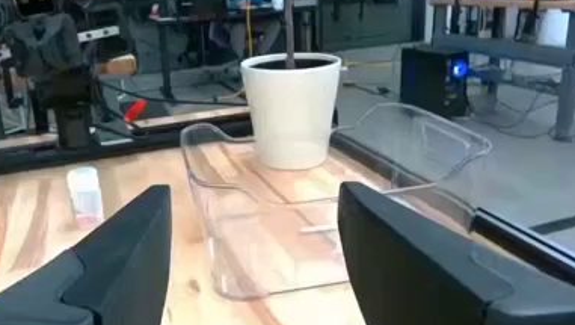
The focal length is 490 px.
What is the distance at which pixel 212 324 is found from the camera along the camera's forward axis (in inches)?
15.07

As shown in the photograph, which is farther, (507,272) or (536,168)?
(536,168)

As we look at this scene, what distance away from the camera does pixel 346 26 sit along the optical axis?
518.7 cm

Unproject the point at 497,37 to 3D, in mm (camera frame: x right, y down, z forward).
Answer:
(1574, -958, 3915)

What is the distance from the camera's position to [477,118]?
12.196 feet

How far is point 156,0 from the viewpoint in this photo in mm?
3940

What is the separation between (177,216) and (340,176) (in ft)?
0.712

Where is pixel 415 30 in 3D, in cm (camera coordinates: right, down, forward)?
(134.1, -140.0, 536.3)

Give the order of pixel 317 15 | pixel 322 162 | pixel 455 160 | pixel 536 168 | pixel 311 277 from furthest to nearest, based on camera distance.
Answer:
pixel 317 15 > pixel 536 168 > pixel 322 162 > pixel 455 160 > pixel 311 277

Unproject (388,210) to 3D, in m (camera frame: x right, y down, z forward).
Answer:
(0.018, 0.009, 0.094)

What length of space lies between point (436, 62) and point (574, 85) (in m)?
0.839

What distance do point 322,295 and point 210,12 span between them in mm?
3930

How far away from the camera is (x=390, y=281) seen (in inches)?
3.48

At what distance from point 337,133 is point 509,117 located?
131.38 inches

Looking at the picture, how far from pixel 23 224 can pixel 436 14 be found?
156.97 inches

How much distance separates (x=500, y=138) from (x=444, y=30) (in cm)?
114.8

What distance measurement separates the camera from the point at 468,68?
369.5 cm

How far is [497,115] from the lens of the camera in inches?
148.43

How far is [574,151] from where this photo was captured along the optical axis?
10.075 feet

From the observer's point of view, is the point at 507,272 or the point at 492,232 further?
the point at 492,232

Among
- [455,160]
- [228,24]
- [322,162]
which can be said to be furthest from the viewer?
[228,24]

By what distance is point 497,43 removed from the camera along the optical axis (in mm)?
3512

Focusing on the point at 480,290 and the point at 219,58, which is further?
the point at 219,58
